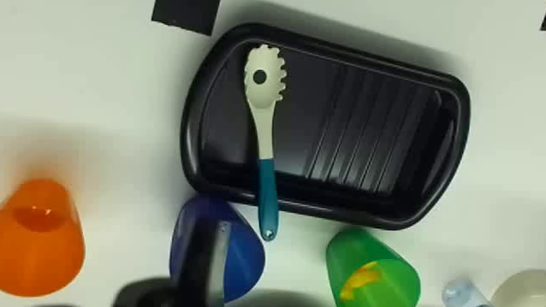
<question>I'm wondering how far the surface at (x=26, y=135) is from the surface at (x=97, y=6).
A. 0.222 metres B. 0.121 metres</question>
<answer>B.</answer>
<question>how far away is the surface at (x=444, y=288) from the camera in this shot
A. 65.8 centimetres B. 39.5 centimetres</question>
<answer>A.</answer>
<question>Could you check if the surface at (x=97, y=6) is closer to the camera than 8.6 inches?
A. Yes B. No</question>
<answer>B.</answer>
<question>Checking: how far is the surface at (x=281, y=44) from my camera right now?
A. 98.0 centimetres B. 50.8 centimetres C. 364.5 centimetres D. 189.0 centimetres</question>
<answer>B.</answer>
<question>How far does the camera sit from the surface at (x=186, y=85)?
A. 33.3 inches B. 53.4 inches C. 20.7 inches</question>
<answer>C.</answer>
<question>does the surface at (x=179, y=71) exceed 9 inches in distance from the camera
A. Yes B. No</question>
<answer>A.</answer>
